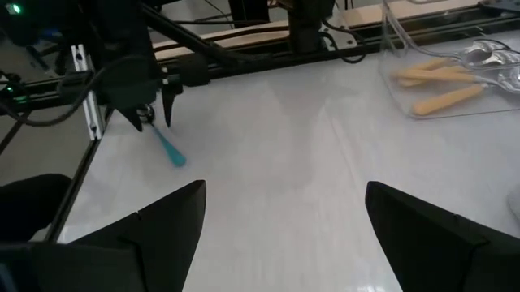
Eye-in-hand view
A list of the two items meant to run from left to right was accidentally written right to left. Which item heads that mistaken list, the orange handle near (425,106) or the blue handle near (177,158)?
the orange handle
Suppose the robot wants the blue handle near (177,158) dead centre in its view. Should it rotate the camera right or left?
left
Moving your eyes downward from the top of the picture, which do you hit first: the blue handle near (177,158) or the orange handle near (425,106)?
the orange handle
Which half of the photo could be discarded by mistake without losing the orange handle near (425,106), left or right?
left
